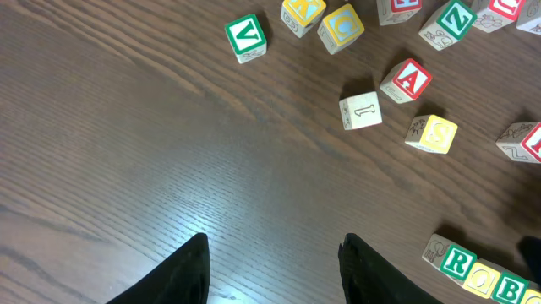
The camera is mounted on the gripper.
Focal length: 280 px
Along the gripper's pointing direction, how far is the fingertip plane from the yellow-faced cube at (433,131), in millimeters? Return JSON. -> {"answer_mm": 171}
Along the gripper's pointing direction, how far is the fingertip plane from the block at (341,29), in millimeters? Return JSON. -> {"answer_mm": 205}
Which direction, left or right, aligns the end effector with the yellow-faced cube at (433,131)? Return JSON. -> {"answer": "right"}
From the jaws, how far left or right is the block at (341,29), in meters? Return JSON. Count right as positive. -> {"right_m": 0.063}
